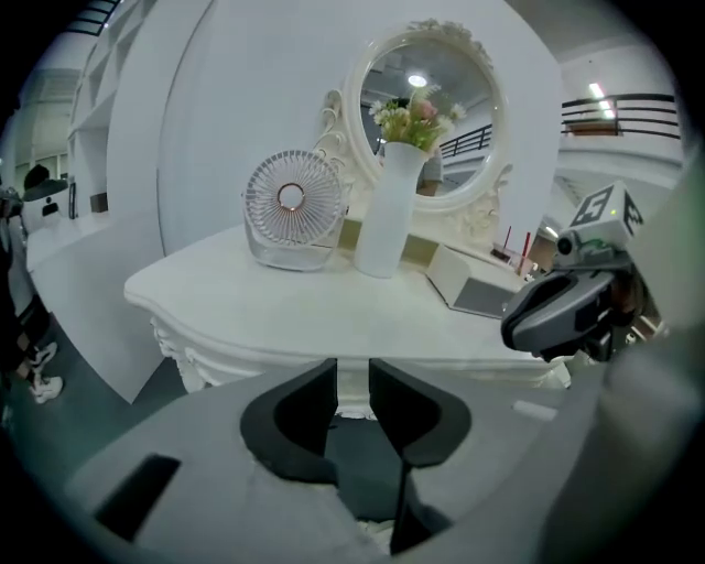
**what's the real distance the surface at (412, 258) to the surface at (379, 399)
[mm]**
403

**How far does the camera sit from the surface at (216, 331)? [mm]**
137

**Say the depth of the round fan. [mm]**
220

